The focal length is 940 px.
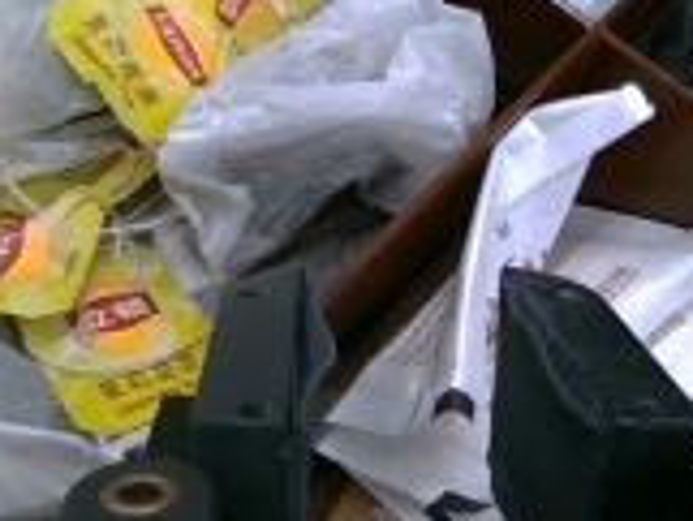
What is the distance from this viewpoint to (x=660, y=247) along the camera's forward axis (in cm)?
15.6

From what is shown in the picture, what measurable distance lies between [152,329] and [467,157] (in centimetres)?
5.4

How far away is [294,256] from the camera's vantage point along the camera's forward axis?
0.157 metres

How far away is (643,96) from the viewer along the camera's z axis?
0.139 metres

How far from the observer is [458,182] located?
139 mm

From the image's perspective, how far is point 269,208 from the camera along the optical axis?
5.62 inches

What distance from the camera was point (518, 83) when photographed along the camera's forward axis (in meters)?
0.158

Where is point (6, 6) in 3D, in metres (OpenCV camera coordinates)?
(-0.049, -0.036, 0.134)

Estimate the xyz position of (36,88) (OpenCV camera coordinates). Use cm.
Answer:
(-4.5, -2.5, 13.6)

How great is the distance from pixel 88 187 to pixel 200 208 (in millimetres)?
22

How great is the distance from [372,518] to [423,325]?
0.102ft

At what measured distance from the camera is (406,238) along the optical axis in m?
0.139

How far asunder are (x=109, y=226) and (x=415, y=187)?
0.049 meters

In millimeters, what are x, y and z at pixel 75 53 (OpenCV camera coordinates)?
(-40, -31, 139)

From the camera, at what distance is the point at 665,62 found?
0.585 feet

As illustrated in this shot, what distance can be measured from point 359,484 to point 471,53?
68 millimetres

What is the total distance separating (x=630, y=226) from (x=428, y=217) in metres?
0.045

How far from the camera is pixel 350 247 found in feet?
0.524
